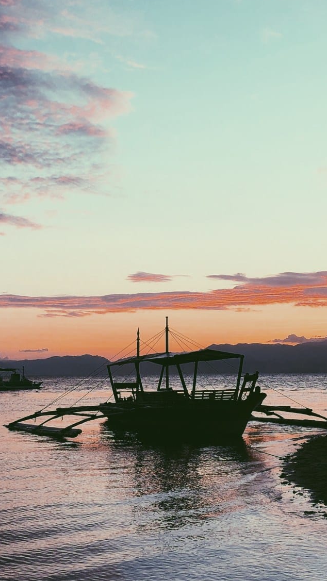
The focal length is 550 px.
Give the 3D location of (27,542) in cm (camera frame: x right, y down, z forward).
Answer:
(-360, 672, 1462)

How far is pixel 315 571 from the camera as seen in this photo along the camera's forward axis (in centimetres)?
1171

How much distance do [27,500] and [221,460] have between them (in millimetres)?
12915

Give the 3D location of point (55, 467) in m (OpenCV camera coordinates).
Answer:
(-5.59, 9.29, 28.63)

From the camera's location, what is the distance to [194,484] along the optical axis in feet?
75.4

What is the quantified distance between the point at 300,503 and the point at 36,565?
9278 millimetres

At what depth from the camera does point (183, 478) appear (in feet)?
80.6

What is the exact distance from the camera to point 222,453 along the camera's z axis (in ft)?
109

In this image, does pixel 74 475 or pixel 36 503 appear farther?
pixel 74 475

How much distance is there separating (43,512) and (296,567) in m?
9.29

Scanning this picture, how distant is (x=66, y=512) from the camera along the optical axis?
18.0 metres

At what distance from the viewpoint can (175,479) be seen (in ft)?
79.5

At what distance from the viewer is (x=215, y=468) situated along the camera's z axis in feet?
89.2

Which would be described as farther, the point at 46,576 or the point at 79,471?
the point at 79,471

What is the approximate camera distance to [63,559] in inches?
515

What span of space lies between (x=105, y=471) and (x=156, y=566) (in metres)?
15.1

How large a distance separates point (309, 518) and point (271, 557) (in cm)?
382

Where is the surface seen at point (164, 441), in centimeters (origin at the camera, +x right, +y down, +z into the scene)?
(6, 1125, 4051)

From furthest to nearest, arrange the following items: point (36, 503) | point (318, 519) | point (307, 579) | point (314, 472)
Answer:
point (314, 472) > point (36, 503) > point (318, 519) > point (307, 579)

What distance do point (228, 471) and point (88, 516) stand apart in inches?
412

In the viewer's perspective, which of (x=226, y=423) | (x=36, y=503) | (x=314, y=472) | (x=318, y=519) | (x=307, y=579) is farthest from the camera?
(x=226, y=423)

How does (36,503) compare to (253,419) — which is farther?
(253,419)

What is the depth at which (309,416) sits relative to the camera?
61.9m
